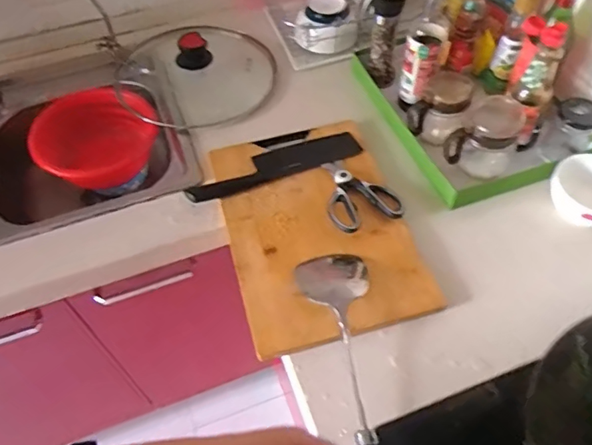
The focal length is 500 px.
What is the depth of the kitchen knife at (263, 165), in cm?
82.3
